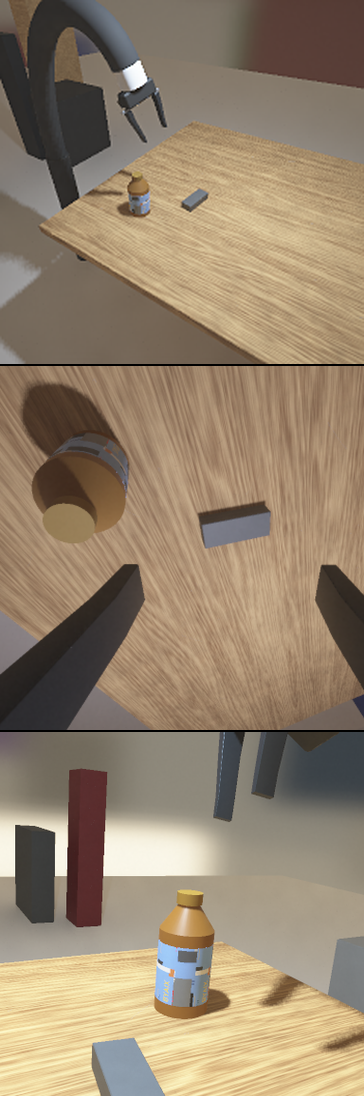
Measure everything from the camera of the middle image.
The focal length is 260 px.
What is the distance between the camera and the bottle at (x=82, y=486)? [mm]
That's 202 mm.
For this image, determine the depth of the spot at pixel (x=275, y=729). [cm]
About 85.9 cm.
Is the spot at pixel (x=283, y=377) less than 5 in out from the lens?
No.
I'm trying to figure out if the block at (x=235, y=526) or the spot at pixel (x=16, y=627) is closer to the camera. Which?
The block at (x=235, y=526) is closest.
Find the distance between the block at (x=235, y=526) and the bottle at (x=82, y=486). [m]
Around 0.199 m, point to point.
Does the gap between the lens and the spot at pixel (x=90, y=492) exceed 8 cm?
Yes.
